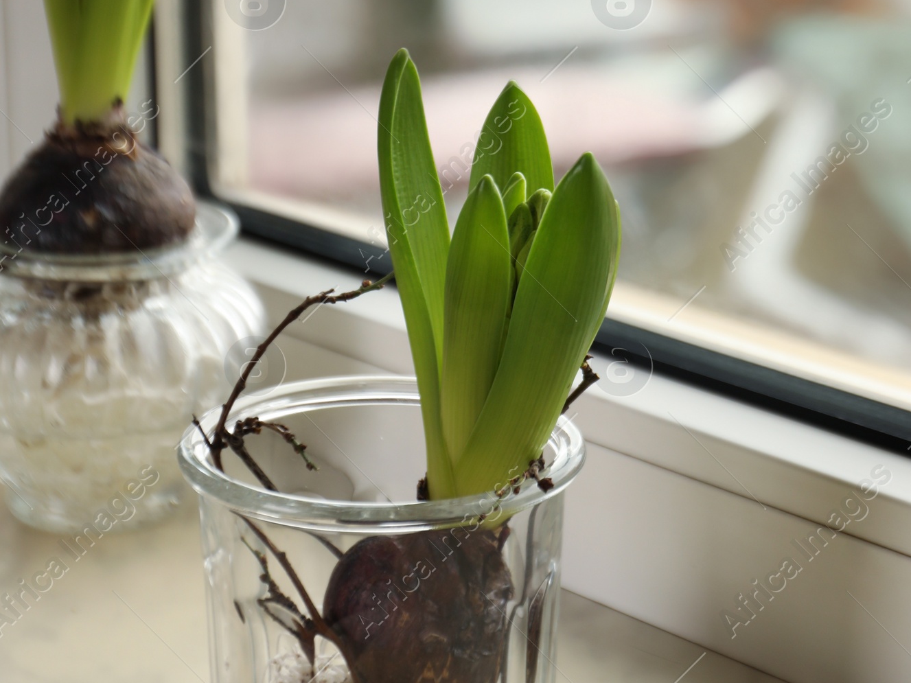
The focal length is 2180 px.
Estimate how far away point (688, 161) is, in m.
0.686
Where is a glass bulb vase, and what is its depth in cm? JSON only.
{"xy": [374, 629], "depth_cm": 50.2}
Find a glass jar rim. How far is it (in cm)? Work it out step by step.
Pixel: (367, 510)
Edges: (180, 451), (572, 477)
Apparent size = √((572 - 180)² + (477 - 451)²) = 393 px
True size ≈ 9.3 cm
Distance = focal length · true size / apparent size = 2180 · 9.3 / 393 = 51.6 cm
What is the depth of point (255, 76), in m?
0.795
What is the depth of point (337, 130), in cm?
78.0
